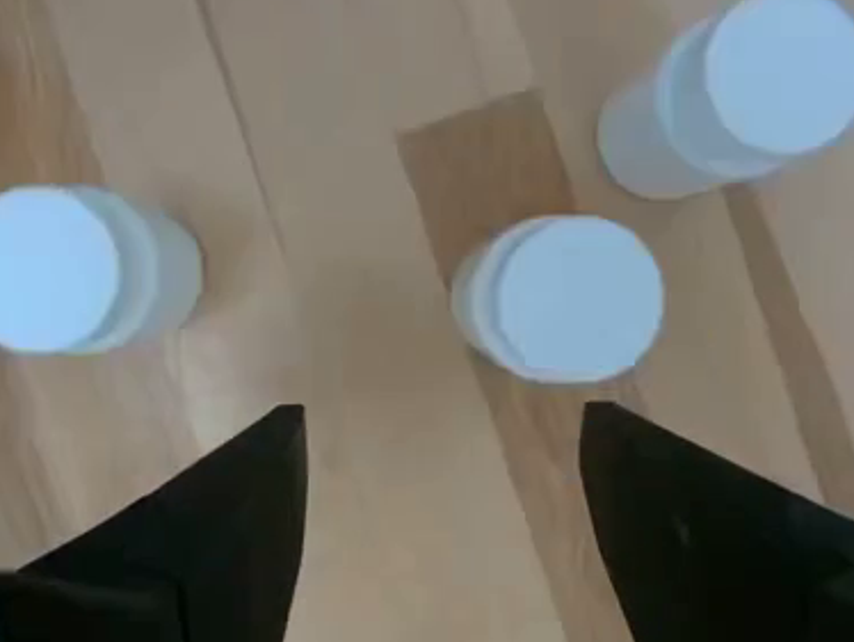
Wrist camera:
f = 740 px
The white cap seen at (578, 279) is the target. How far do I shift sideways and vertically to align?
31 mm to the right and 8 mm up to line up with the white cap seen at (578, 279).
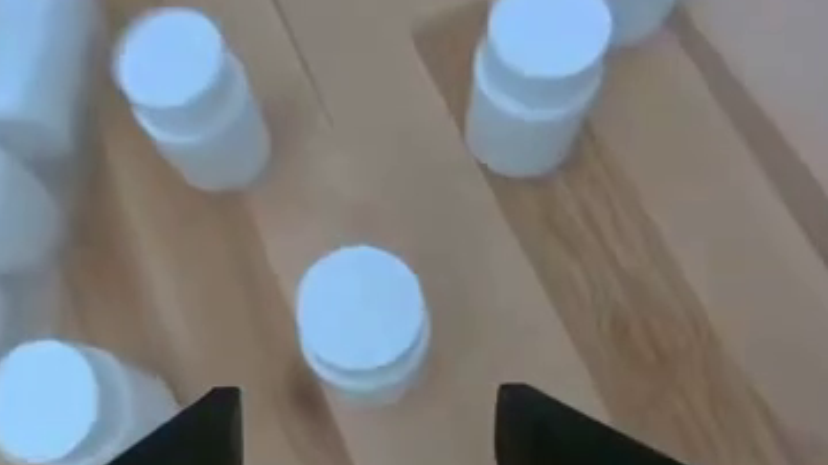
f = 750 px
The white cap seen at (546, 42) is the target. How far do I shift sideways and vertically to align?
58 mm to the right and 50 mm up to line up with the white cap seen at (546, 42).
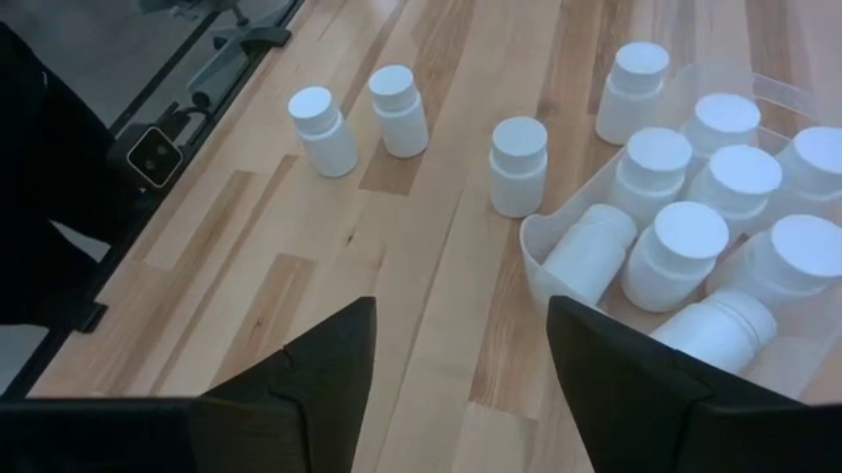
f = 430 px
The white cap seen at (519, 137) is the target. How far do I shift sideways and vertically to align?
52 mm to the right and 20 mm up to line up with the white cap seen at (519, 137).
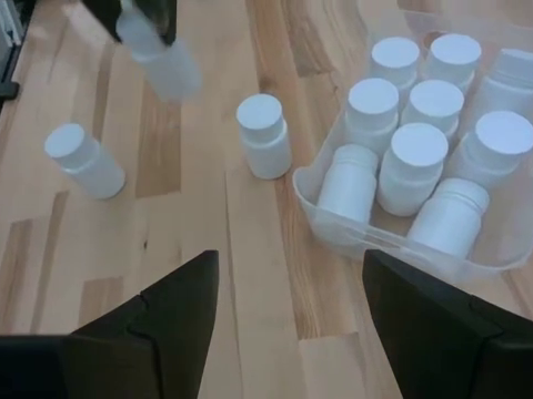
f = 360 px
The white cap seen at (395, 50) is the target. How far do I shift sideways and vertically to align?
97 mm to the right and 68 mm up to line up with the white cap seen at (395, 50).
